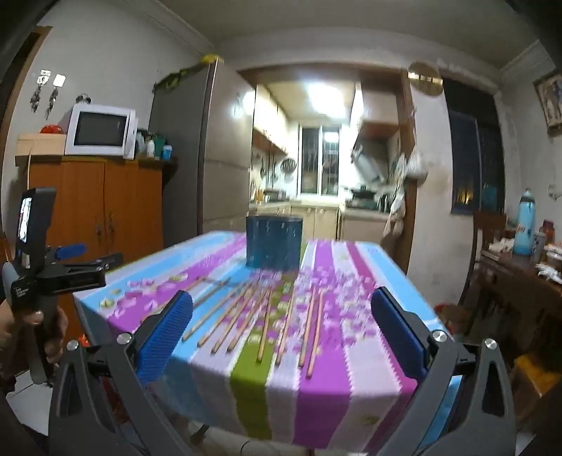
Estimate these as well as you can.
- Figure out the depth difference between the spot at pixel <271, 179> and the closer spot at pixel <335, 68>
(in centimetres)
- 244 centimetres
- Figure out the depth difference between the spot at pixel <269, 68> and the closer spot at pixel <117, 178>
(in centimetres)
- 76 centimetres
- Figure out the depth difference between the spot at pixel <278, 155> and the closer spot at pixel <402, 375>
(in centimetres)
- 360 centimetres
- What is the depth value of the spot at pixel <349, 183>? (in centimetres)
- 361 centimetres
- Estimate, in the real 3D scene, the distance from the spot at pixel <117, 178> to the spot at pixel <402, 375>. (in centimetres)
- 119 centimetres
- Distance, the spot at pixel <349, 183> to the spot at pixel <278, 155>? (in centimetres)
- 138 centimetres
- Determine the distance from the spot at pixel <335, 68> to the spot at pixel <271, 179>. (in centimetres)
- 257 centimetres
